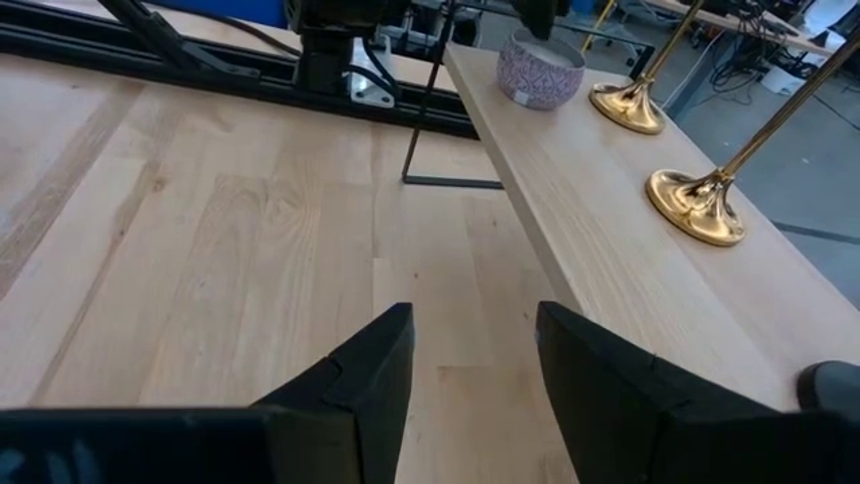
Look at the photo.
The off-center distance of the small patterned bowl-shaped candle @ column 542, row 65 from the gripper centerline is 6.3 centimetres to the right.
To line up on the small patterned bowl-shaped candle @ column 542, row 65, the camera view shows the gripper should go up.
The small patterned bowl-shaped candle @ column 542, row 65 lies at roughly 29.0 centimetres from the camera.
